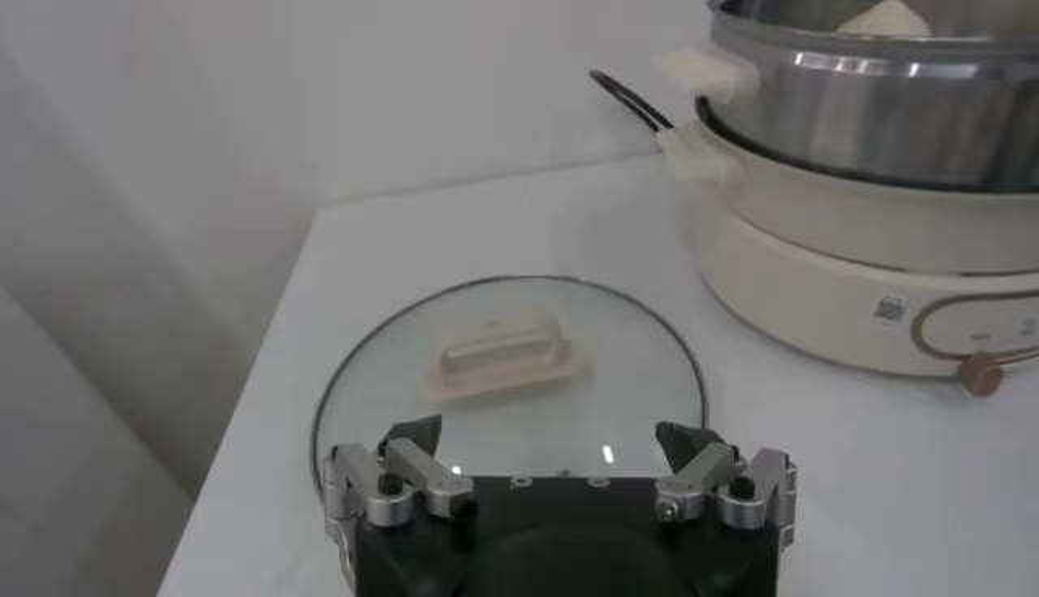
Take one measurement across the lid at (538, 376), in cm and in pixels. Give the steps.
Actual span ≈ 27.6 cm
Opposite edges: (335, 376), (700, 376)
Apparent span = 700 − 335 = 365 px
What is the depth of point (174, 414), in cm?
81.5
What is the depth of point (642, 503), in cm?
15.5
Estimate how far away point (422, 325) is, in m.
0.456
